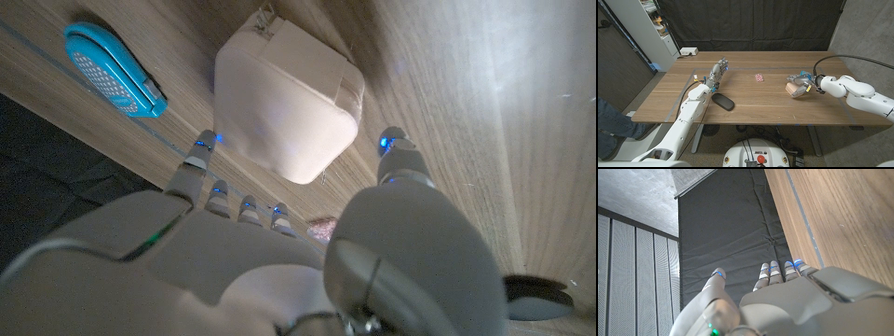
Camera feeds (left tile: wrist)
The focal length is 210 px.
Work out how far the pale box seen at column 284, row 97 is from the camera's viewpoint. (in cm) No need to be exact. 12cm.
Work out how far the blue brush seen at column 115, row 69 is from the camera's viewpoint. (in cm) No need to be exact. 19cm.
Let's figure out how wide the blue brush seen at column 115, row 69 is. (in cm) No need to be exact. The blue brush seen at column 115, row 69: about 5cm.
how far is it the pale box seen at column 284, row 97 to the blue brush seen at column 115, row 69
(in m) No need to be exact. About 0.18m.
